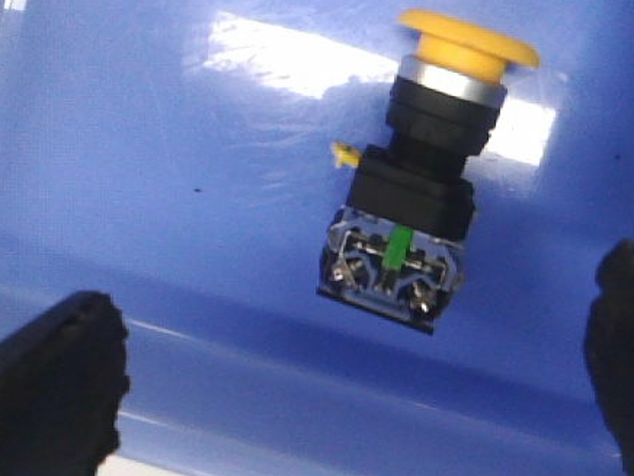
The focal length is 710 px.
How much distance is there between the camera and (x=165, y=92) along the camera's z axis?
0.698ft

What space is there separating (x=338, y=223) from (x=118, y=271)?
3.03 inches

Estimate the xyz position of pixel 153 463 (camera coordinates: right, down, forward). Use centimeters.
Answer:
(-4.3, 6.0, 20.2)

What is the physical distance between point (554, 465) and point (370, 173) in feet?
0.35

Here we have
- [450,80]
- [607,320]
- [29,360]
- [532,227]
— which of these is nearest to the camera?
[29,360]

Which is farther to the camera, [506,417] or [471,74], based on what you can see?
[506,417]

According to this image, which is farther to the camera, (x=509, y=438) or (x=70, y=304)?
(x=509, y=438)

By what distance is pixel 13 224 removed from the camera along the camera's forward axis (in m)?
0.22

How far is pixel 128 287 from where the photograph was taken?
225 mm

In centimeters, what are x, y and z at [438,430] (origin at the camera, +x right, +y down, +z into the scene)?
(3.6, 5.7, 21.9)

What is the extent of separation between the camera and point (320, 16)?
0.668ft

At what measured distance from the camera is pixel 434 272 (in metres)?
0.18

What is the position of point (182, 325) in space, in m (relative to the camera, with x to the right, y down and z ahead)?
(-0.041, 0.026, 0.226)

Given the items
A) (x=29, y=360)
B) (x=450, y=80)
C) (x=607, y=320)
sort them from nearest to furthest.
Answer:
1. (x=29, y=360)
2. (x=607, y=320)
3. (x=450, y=80)

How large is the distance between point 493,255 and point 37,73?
145mm

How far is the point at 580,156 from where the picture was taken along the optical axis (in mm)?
202

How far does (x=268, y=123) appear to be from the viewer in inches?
8.32

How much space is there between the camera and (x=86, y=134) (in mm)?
217

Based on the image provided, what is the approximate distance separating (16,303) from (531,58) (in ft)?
0.54

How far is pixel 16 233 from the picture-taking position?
22.4cm

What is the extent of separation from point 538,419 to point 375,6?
13.2 centimetres

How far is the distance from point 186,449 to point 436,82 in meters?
0.12

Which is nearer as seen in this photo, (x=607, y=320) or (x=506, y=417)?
(x=607, y=320)
